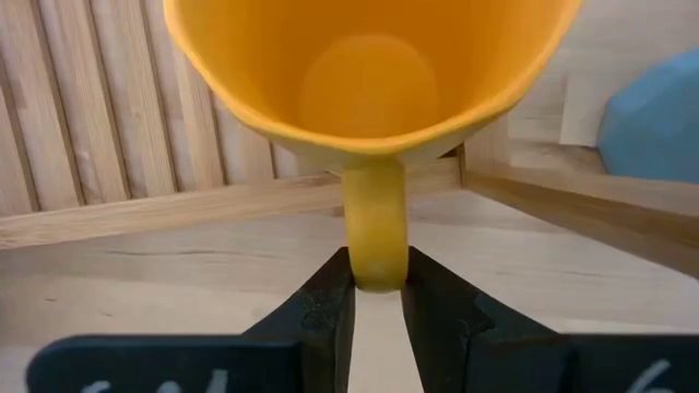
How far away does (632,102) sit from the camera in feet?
0.497

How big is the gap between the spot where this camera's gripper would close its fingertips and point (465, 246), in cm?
8.9

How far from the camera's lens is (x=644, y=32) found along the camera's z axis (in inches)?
6.39

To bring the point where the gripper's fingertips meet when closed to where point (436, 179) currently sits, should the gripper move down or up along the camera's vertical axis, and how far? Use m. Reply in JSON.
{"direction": "up", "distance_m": 0.027}

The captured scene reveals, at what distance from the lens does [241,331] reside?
19.7 centimetres

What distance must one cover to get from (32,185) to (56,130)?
0.036 m

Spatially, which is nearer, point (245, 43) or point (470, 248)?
point (245, 43)

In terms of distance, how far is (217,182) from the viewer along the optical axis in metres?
0.182

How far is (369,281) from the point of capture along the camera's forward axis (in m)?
0.089

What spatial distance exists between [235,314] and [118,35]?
158 mm

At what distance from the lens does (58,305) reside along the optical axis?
0.204 metres

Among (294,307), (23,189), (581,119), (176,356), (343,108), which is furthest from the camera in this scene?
(23,189)

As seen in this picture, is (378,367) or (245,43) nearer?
(245,43)

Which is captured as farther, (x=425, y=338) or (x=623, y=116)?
(x=623, y=116)

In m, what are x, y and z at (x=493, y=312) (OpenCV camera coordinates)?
(0.027, 0.021, 0.065)

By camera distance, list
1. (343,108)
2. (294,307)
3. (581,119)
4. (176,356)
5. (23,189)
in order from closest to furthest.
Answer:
1. (176,356)
2. (294,307)
3. (343,108)
4. (581,119)
5. (23,189)

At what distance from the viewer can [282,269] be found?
191mm

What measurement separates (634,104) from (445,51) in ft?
0.292

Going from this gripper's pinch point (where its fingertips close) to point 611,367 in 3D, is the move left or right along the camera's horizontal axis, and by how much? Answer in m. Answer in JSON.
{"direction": "right", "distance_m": 0.016}

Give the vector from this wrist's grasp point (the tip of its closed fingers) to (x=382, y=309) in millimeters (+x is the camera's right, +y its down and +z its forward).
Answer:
(8, 41, 81)

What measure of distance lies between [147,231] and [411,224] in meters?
0.141

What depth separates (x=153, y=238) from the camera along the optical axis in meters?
0.191

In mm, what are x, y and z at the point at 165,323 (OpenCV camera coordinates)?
(-104, 72, 201)

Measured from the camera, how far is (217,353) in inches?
1.35

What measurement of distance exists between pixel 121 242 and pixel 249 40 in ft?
0.483

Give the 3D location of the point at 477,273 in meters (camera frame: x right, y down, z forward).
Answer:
(0.068, 0.039, 0.184)

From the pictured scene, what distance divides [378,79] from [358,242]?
88mm
